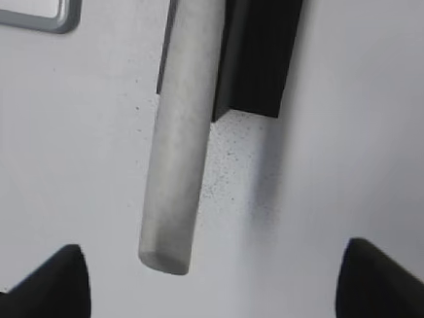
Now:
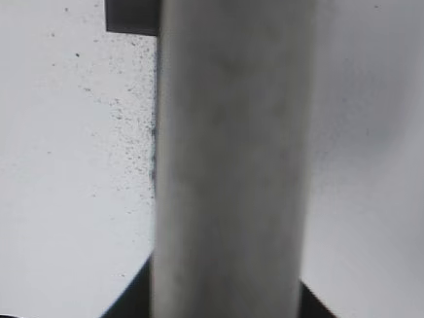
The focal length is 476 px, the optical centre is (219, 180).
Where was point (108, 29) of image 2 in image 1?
[157, 94]
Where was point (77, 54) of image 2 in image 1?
[137, 108]
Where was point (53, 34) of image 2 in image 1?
[125, 95]
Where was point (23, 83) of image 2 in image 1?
[101, 123]
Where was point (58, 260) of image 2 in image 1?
[95, 257]
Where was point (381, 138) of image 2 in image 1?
[329, 183]
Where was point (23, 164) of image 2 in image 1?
[88, 178]
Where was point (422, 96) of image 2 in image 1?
[354, 156]
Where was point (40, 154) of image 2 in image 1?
[100, 172]
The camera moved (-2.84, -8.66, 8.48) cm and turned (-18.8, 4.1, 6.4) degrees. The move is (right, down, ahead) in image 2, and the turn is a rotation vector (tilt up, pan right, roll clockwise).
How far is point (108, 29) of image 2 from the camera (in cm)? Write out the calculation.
Same point in image 1: (157, 94)
Lens distortion: small
Corrected for the turn = (157, 94) rotated by (18.8, -4.1, -6.4) degrees = (92, -75)
Parallax in y = -75 - 29 = -104 px
Pixels from centre = -75 - 180 = -255 px
Depth = (focal length * move down - pixels from centre * move ahead) / parallax = (476 * (-8.66) - (-255) * 8.48) / (-104) = (-4122.16 - (-2162.4)) / (-104) = -1959.76 / (-104) = 18.8 cm
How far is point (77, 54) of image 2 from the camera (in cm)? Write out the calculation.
Same point in image 1: (137, 108)
Lens distortion: small
Corrected for the turn = (137, 108) rotated by (18.8, -4.1, -6.4) degrees = (72, -56)
Parallax in y = -56 - 54 = -110 px
Pixels from centre = -56 - 180 = -236 px
Depth = (focal length * move down - pixels from centre * move ahead) / parallax = (476 * (-8.66) - (-236) * 8.48) / (-110) = (-4122.16 - (-2001.28)) / (-110) = -2120.88 / (-110) = 19.3 cm
